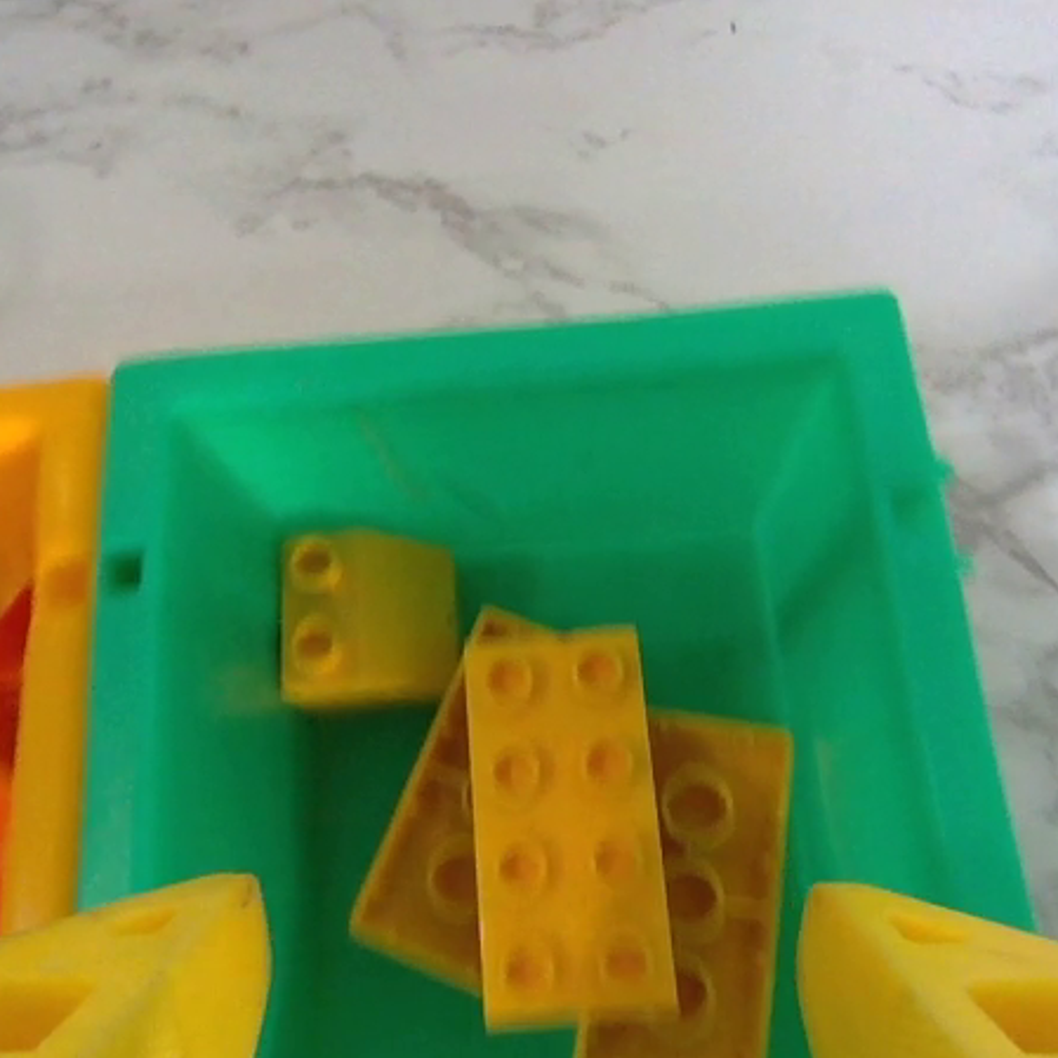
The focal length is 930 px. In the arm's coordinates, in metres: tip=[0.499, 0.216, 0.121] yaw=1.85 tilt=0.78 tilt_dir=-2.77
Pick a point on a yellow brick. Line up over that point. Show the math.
Yellow brick: at (418, 903)
Where the gripper would land: (573, 920)
Offset right in the image: about -0.029 m
Offset up in the image: about 0.002 m
Image right, in the arm's axes = (cos(yaw), sin(yaw)) = (cos(1.85), sin(1.85)) = (-0.276, 0.961)
Image up, in the arm's axes = (-sin(yaw), cos(yaw)) = (-0.961, -0.276)
Move = offset right * image right + offset up * image up = -0.029 * (-0.276, 0.961) + 0.002 * (-0.961, -0.276) = (0.006, -0.028) m
New position = tip + move = (0.499, 0.216) + (0.006, -0.028) = (0.505, 0.188) m
Distance to move = sqrt(0.006^2 + (-0.028)^2) = 0.029 m
Lined up to begin with (within 0.02 m)? 0.029 >= 0.02, so no
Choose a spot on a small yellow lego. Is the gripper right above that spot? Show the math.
Small yellow lego: at (371, 597)
Where the gripper would land: (573, 920)
Offset right in the image: about -0.039 m
Offset up in the image: about 0.058 m
Image right, in the arm's axes = (cos(yaw), sin(yaw)) = (cos(1.85), sin(1.85)) = (-0.276, 0.961)
Image up, in the arm's axes = (-sin(yaw), cos(yaw)) = (-0.961, -0.276)
Move = offset right * image right + offset up * image up = -0.039 * (-0.276, 0.961) + 0.058 * (-0.961, -0.276) = (-0.045, -0.053) m
New position = tip + move = (0.499, 0.216) + (-0.045, -0.053) = (0.454, 0.163) m
Distance to move = sqrt((-0.045)^2 + (-0.053)^2) = 0.070 m
Lined up (within 0.02 m)? 0.070 >= 0.02, so no
